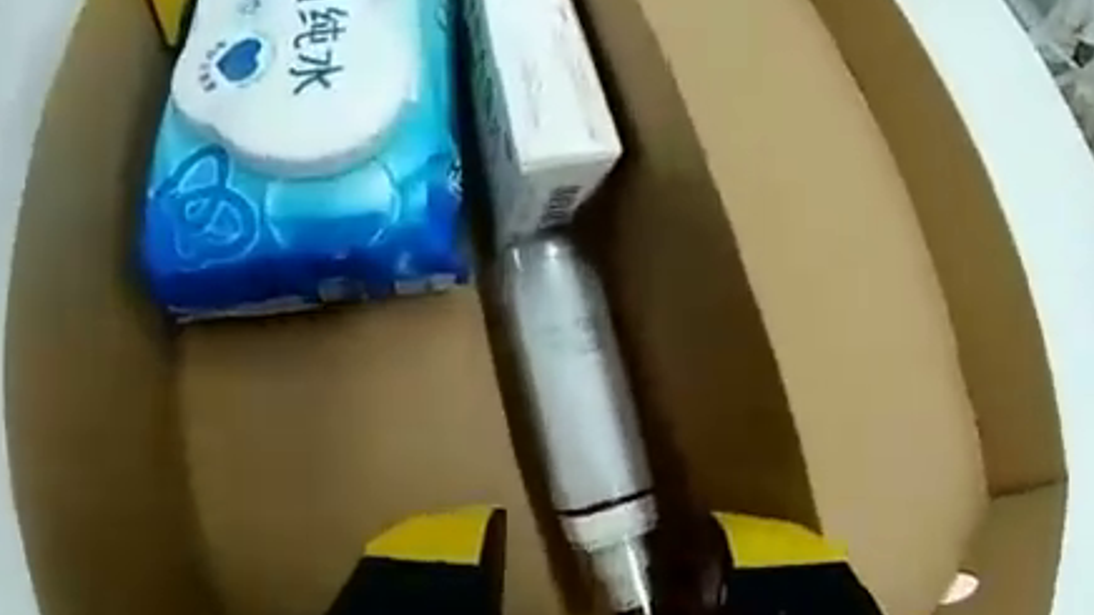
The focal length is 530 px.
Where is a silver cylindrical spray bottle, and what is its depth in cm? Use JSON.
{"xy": [568, 410], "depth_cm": 14.0}
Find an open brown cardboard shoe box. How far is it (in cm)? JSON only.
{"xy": [849, 194], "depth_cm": 15.2}
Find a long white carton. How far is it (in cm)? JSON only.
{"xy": [535, 99], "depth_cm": 12.9}
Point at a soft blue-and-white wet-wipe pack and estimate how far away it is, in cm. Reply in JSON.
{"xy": [302, 114], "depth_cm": 11.3}
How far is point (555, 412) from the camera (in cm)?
13.9
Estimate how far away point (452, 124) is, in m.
0.144
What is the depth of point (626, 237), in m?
0.140
